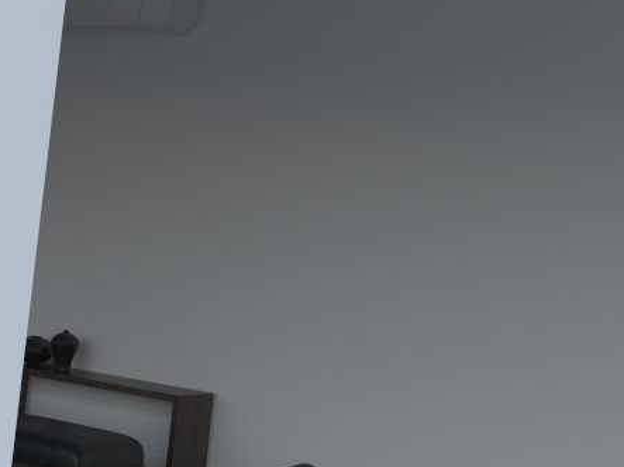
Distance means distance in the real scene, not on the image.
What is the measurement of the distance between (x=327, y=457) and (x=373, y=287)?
0.95m

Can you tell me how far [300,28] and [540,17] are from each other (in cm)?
136

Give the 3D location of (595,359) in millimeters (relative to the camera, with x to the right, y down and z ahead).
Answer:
(1361, 605, 6291)

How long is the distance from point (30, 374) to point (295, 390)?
1572 mm

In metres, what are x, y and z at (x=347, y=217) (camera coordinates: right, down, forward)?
(0.19, -0.09, 6.90)

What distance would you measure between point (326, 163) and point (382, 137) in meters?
0.36

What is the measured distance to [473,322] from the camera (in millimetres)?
6562

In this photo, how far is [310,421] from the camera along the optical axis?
6917mm

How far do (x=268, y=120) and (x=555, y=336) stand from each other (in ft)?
6.58

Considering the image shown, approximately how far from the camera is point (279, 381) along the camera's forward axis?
7011 mm

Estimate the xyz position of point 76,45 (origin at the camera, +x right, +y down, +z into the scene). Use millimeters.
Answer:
(-1488, -1192, 7778)

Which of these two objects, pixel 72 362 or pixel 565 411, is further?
pixel 72 362

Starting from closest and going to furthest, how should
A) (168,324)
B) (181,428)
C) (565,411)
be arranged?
(565,411) → (181,428) → (168,324)

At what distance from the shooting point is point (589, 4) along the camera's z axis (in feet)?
21.0

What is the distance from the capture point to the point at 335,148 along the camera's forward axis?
696 cm

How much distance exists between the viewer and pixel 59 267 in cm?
772

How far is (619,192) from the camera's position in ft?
20.6

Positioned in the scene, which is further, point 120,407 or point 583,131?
point 120,407

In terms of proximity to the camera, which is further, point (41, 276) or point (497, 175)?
point (41, 276)

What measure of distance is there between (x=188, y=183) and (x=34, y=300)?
1317 mm

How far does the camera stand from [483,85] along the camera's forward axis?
21.7 feet

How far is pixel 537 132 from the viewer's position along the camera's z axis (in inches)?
255

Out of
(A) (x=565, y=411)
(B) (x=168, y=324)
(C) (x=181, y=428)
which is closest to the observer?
(A) (x=565, y=411)
